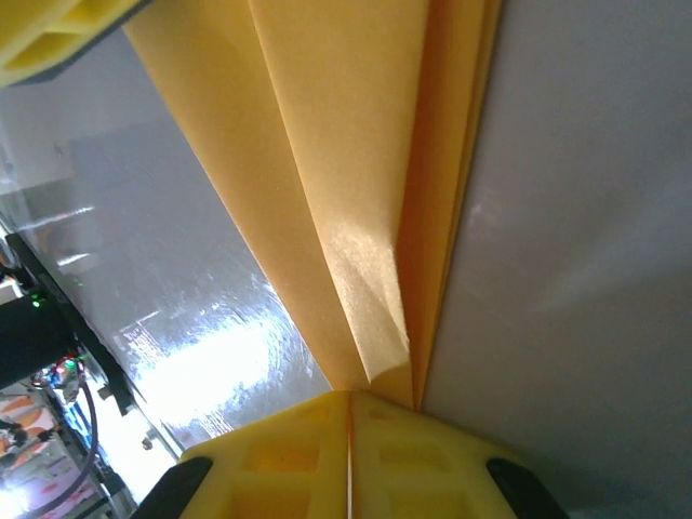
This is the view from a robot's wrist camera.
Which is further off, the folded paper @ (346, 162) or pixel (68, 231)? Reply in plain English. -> Between the folded paper @ (346, 162) and pixel (68, 231), the more distant from the lens is pixel (68, 231).
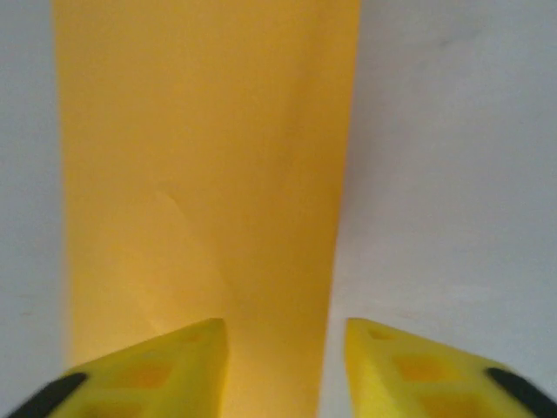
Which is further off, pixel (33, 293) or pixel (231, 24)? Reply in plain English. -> Between pixel (33, 293) and pixel (231, 24), the more distant from the lens is pixel (33, 293).
